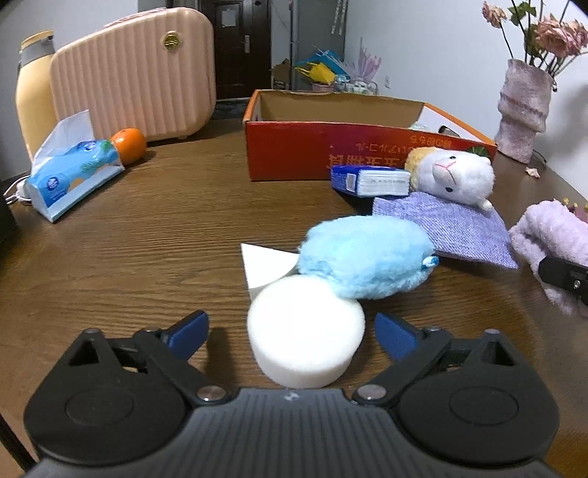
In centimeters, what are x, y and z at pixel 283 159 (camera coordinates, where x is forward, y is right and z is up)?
(28.5, -1.0, 9.2)

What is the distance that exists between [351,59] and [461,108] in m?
1.712

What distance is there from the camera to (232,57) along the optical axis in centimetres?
364.2

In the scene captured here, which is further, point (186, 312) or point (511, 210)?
point (511, 210)

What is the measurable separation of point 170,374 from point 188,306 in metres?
0.114

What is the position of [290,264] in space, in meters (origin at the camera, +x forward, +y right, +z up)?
(0.174, -0.001, -0.012)

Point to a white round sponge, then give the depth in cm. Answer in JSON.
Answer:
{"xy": [307, 331], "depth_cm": 12.5}

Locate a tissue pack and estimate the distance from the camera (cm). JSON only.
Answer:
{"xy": [74, 173], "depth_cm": 25.4}

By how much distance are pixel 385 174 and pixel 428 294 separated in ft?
0.350

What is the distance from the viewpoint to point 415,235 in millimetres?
146

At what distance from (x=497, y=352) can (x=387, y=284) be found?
7.2cm

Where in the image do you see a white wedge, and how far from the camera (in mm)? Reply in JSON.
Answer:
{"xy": [263, 267], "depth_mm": 173}

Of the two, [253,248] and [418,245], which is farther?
[253,248]

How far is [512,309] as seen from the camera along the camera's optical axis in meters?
0.168

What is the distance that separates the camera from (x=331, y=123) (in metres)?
0.259

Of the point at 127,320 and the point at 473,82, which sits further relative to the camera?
the point at 473,82

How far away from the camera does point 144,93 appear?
344 millimetres

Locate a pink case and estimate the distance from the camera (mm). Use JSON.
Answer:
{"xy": [136, 70], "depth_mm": 315}

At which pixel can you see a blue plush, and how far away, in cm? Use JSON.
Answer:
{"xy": [366, 256], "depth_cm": 13.6}

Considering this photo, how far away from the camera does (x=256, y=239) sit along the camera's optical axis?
228mm

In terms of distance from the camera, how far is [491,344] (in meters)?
0.077

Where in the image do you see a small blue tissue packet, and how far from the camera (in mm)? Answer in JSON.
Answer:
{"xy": [369, 180], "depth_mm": 221}

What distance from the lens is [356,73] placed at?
6.828 feet
